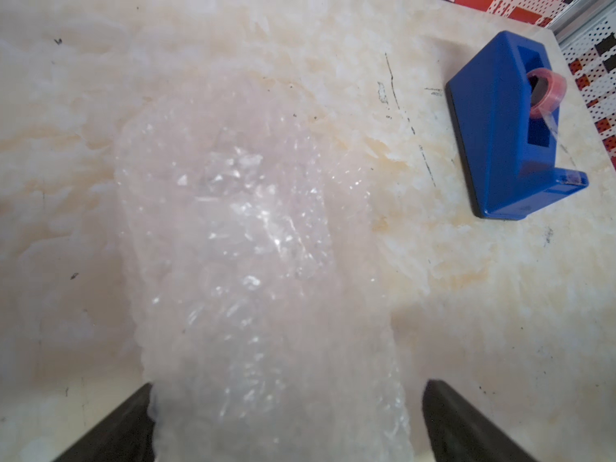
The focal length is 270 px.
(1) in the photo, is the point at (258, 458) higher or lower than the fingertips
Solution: lower
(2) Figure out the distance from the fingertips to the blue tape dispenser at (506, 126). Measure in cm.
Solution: around 28.3 cm
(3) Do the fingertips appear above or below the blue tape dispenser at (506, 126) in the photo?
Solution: below
